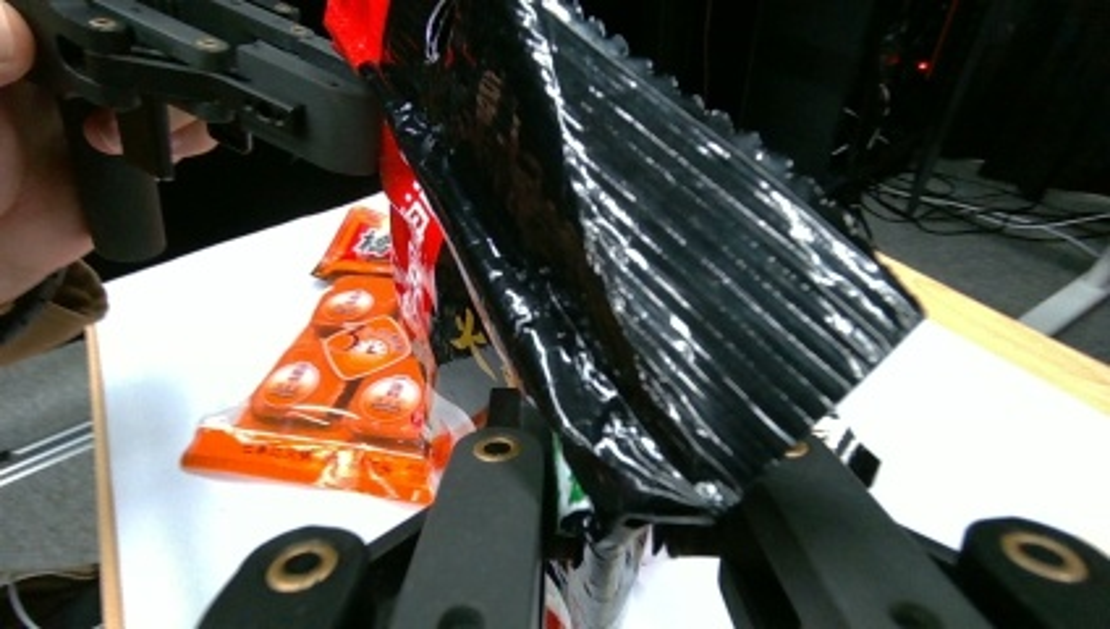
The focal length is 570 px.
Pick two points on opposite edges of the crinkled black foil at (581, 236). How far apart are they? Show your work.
Actual size ≈ 3.7 cm
Edges: (488, 329), (706, 114)
Apparent size = √((706 - 488)² + (329 - 114)²) = 306 px
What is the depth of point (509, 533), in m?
0.06
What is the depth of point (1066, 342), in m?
1.28
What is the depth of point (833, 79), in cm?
147.6
